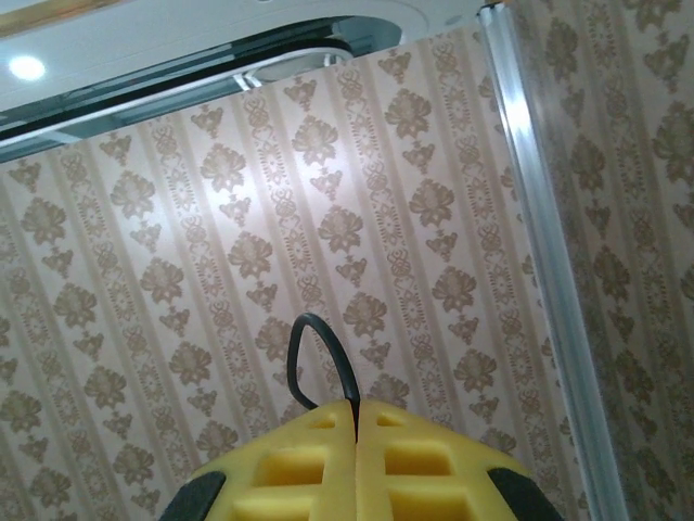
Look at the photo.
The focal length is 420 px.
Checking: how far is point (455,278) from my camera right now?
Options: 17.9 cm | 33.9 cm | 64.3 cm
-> 64.3 cm
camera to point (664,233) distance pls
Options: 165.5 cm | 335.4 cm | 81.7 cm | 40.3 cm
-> 40.3 cm
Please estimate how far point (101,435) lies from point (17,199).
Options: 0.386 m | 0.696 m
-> 0.386 m
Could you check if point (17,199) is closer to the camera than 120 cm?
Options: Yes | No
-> Yes
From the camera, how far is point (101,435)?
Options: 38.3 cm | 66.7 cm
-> 66.7 cm
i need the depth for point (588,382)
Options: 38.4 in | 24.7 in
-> 24.7 in
